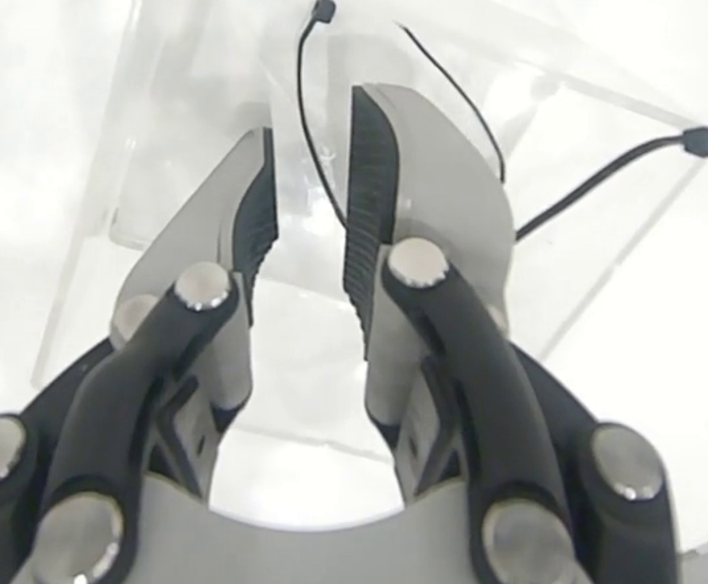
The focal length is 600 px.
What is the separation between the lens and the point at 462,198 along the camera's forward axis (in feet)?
0.314

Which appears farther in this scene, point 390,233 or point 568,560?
point 390,233

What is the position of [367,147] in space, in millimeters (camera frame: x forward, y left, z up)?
(106, -2, 27)

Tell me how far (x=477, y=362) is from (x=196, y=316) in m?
0.038

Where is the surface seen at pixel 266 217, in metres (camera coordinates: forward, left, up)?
(0.110, 0.017, 0.015)

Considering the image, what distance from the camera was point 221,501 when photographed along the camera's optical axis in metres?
0.234

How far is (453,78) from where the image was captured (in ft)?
0.428

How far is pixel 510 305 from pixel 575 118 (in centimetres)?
6.1

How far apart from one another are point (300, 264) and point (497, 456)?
9.9 cm

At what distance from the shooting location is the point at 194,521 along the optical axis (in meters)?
0.069

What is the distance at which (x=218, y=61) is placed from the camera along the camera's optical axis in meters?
0.121

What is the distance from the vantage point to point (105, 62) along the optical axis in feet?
0.387

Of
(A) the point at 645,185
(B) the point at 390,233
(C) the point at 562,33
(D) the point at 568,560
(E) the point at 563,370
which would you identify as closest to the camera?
(D) the point at 568,560

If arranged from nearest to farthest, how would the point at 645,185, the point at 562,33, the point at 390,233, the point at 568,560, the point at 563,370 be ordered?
1. the point at 568,560
2. the point at 390,233
3. the point at 562,33
4. the point at 645,185
5. the point at 563,370

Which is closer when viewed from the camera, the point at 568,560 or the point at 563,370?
the point at 568,560

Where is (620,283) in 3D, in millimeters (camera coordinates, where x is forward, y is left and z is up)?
(181, -76, 5)

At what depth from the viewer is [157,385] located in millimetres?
78

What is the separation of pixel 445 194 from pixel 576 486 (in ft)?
0.138

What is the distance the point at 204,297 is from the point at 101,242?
3.22 inches

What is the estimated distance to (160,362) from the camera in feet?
0.261

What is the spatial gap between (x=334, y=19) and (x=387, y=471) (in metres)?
0.164

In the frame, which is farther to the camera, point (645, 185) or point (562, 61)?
point (645, 185)

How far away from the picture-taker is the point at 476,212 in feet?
0.313
